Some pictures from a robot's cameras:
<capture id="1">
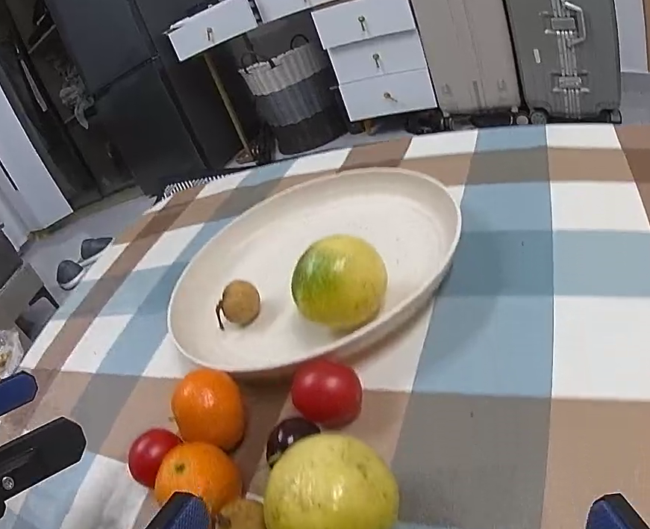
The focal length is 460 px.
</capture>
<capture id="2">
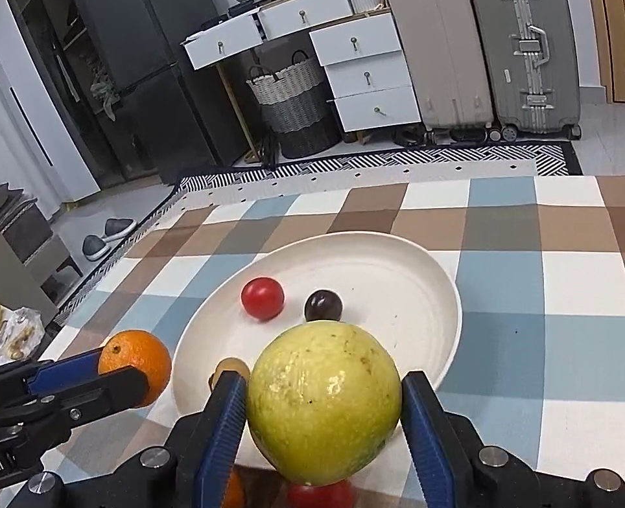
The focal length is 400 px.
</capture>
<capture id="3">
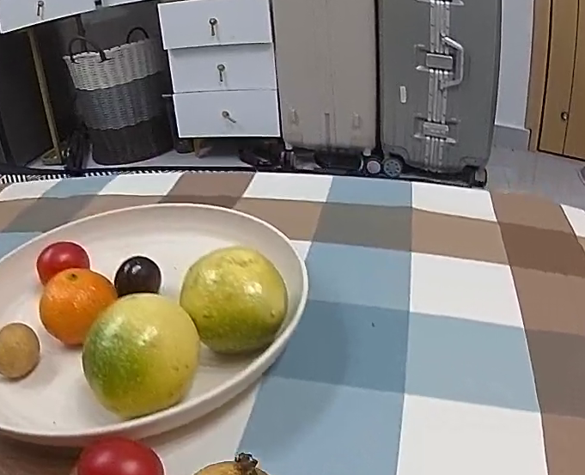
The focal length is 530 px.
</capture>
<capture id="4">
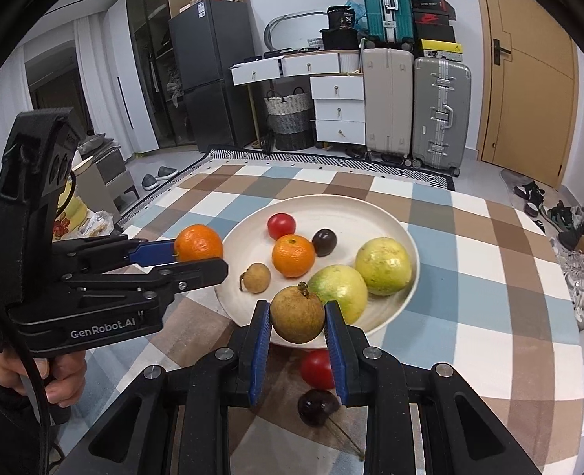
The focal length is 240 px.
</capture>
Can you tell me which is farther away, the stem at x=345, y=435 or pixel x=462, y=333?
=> Pixel x=462, y=333.
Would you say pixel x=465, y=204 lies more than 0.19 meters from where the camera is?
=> Yes.
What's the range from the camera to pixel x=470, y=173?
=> 1.367 meters.
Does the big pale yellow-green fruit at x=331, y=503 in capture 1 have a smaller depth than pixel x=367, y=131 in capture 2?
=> Yes.
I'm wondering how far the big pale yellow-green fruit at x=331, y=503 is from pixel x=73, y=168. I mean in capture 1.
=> 3.160 meters.
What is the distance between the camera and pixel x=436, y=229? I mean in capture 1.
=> 0.290 meters.
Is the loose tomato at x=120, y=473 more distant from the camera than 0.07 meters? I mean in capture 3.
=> Yes.
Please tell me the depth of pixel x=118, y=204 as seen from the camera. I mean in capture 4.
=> 1.596 meters.
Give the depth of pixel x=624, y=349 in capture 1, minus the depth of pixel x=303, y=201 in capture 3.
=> -0.230 meters.
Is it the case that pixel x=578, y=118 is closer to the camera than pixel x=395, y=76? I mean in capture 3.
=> No.
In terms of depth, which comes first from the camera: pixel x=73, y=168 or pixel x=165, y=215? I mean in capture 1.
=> Pixel x=165, y=215.
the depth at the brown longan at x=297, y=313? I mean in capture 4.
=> 0.103 meters.
